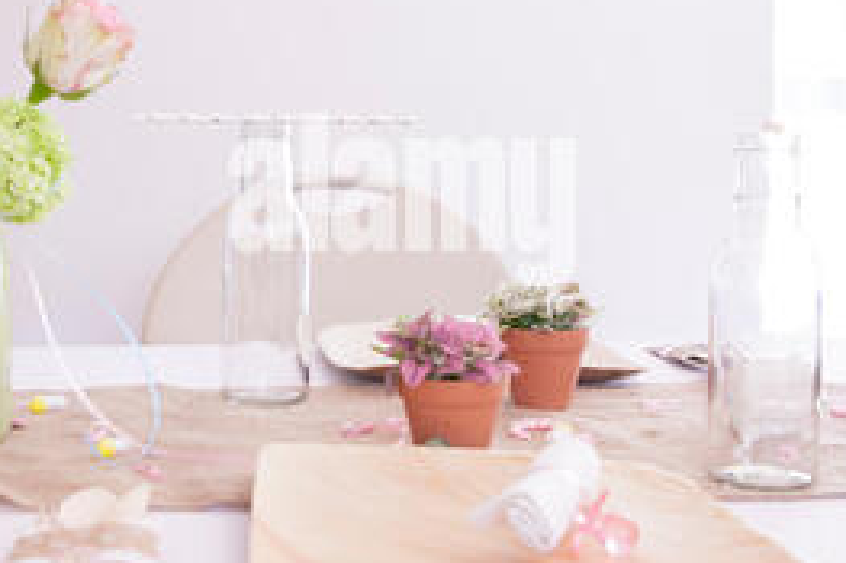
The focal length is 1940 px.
Please estimate the real-world length of the clear glass bottle at (763,329), taking its longest visible dimension. I need it in meters. Answer: 0.204 m
How wide is the rolled white napkin where the fingers would close on it, in meters? Answer: 0.029 m
How wide is the pink flower in pot at (448,378), for grasping purposes, in meters? Answer: 0.083 m
How wide is the clear glass bottle at (763,329) where the fingers would close on it, in meters? Answer: 0.063 m
Find the real distance, not the image one, between the clear glass bottle at (763,329) and the rolled white napkin at (548,493). I need it in meters. Answer: 0.280 m
